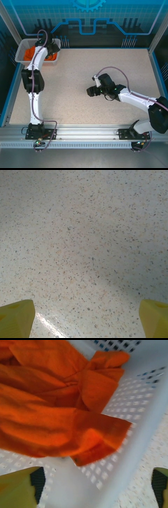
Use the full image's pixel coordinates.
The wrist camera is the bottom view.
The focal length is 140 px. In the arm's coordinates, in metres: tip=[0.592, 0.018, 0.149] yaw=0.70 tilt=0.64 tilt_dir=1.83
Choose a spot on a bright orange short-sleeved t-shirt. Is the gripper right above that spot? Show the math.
Bright orange short-sleeved t-shirt: at (46, 420)
Spot straight below the gripper: (78, 457)
Error right in the picture ≈ -0.038 m
Error up in the picture ≈ 0.043 m
Picture right, in the arm's axes = (cos(yaw), sin(yaw)) = (cos(0.70), sin(0.70)) = (0.765, 0.644)
Picture up, in the arm's axes = (-sin(yaw), cos(yaw)) = (-0.644, 0.765)
Move = error right × picture right + error up × picture up = -0.038 × (0.765, 0.644) + 0.043 × (-0.644, 0.765) = (-0.057, 0.008) m
New position = tip + move = (0.592, 0.018) + (-0.057, 0.008) = (0.535, 0.026) m
Distance to move = √((-0.057)² + 0.008²) = 0.058 m
Lined up (within 0.02 m)? 0.058 ≥ 0.02, so no
